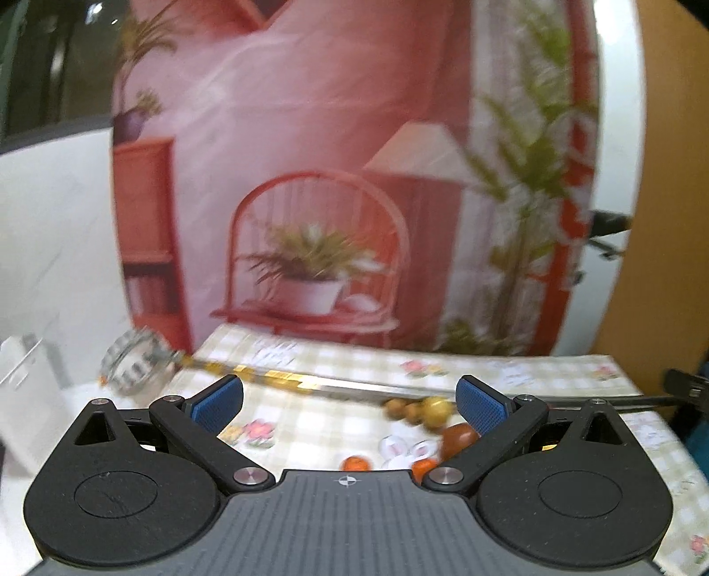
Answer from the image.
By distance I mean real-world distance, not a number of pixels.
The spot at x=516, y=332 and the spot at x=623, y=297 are 0.33 m apart.
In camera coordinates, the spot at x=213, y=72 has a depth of 0.57 m.
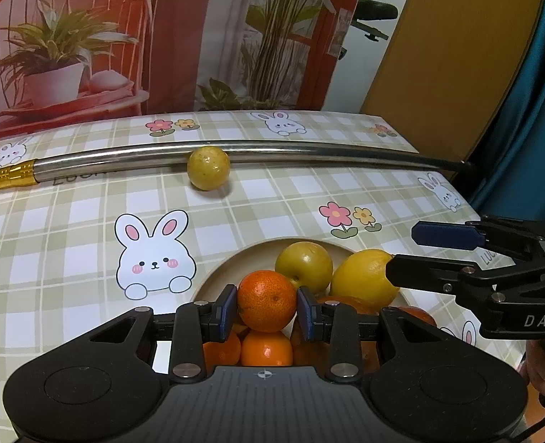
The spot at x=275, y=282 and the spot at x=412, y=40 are 0.65 m apart.
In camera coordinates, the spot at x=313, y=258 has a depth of 0.20 m.
